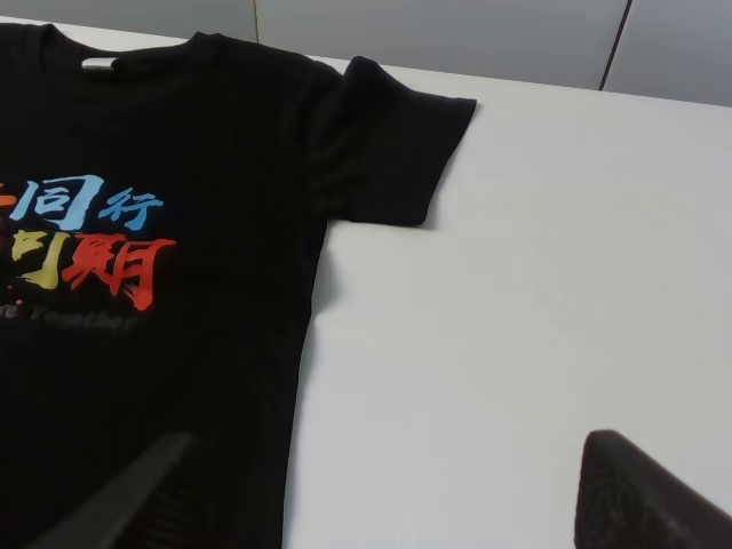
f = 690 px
At what distance from the camera does the spot at (238,522) appear, in metres? Just the number. Answer: 0.366
Give a pixel on the clothes, and its distance along the optical axis in metres. Answer: (172,343), 0.435 metres
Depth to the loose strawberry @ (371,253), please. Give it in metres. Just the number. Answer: Not in frame
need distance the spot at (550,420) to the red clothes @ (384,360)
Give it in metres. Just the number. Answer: Not in the image
